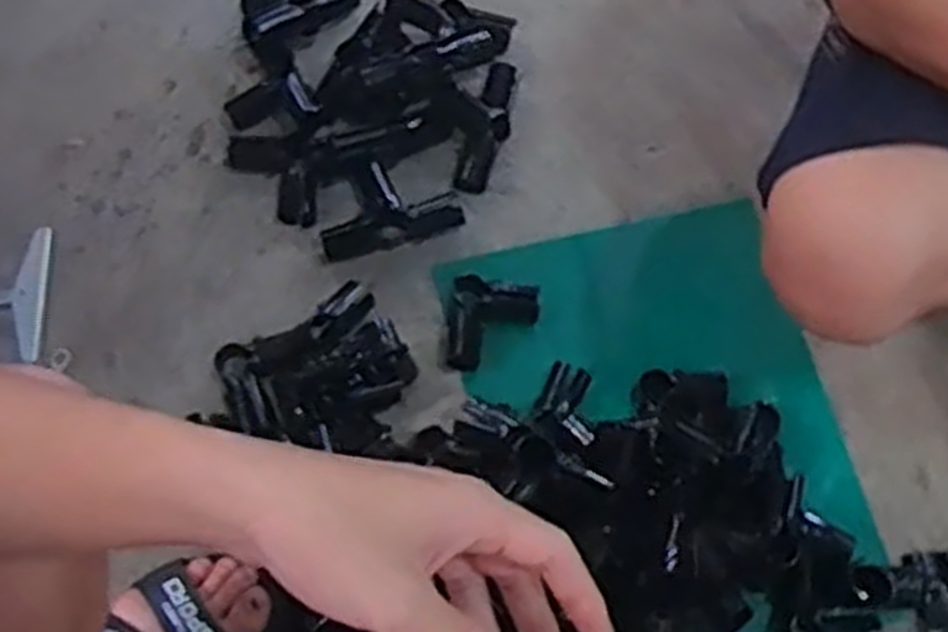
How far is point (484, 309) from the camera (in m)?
0.92
